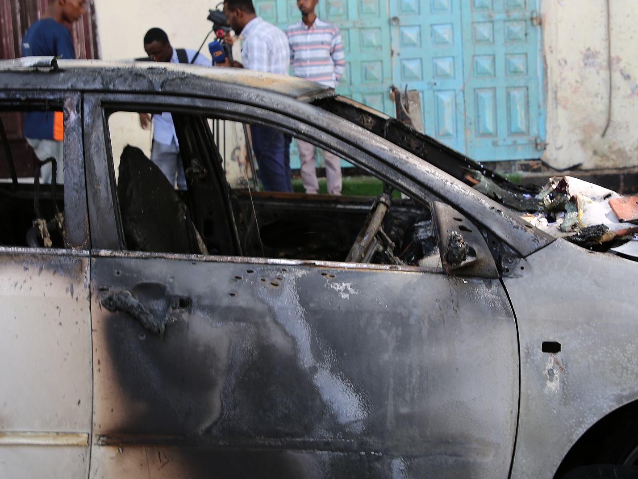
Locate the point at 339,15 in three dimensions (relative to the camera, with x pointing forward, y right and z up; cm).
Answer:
(805, 21, 234)

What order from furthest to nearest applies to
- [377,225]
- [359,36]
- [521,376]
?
[359,36], [377,225], [521,376]

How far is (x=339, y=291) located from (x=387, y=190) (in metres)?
0.74

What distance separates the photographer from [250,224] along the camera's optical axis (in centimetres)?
351

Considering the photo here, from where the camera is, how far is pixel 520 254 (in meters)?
2.29

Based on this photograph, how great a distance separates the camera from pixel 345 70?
8.14m

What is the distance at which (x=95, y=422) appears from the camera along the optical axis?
7.69ft

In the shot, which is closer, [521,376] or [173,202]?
[521,376]

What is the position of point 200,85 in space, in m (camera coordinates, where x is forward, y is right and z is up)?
(2.45, -0.37, 0.48)

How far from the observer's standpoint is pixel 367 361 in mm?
2268

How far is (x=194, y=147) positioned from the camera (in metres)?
3.35

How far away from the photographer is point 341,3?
26.3ft

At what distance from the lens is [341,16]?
804 centimetres

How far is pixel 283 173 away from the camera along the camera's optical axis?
21.0 feet

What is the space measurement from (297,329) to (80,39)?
6.96m

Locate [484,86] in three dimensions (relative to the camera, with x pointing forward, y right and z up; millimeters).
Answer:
(8047, 1741, 1611)

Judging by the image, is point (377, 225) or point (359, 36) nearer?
point (377, 225)

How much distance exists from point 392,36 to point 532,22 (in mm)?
1474

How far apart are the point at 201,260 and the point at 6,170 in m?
5.39

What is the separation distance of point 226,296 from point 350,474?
0.63 m

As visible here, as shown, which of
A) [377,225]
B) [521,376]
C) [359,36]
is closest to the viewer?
[521,376]

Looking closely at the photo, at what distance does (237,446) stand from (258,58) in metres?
4.84
